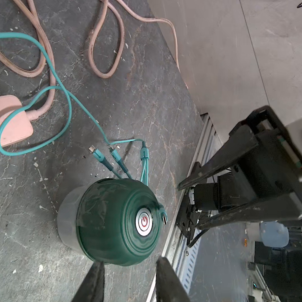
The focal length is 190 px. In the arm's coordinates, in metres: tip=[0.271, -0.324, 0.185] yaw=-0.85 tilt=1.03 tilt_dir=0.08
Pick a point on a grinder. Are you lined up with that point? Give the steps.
Grinder: pixel (118, 222)
Spot straight below the gripper: (21, 246)
Gap right in the picture ≈ 0.040 m
Gap up in the picture ≈ 0.023 m
Picture right, in the arm's axes = (cos(yaw), sin(yaw)) = (cos(-0.85), sin(-0.85)) = (0.660, -0.751)
Picture up, in the arm's axes = (-sin(yaw), cos(yaw)) = (0.751, 0.660)
Move = gap right * picture right + gap up * picture up = 0.040 * (0.660, -0.751) + 0.023 * (0.751, 0.660) = (0.044, -0.015) m
Goal = tip + move = (0.271, -0.324) + (0.044, -0.015) = (0.315, -0.339) m
Distance to move = sqrt(0.044^2 + (-0.015)^2) = 0.046 m
Lined up (within 0.02 m)? 0.046 >= 0.02, so no
